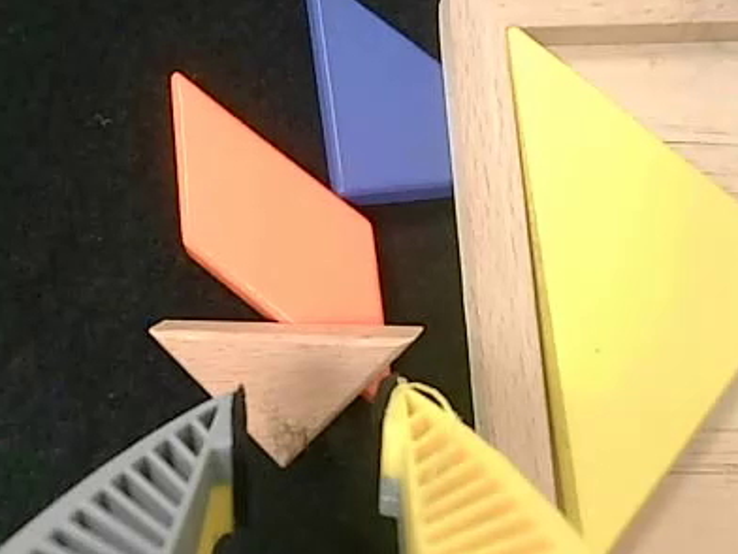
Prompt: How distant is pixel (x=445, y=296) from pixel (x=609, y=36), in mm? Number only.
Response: 61

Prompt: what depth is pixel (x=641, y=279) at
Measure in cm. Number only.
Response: 15.7

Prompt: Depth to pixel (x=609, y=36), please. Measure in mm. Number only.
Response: 174

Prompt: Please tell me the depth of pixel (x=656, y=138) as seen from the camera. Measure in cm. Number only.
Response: 16.3

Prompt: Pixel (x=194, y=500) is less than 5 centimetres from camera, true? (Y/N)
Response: N

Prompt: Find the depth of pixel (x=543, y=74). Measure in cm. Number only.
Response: 16.5

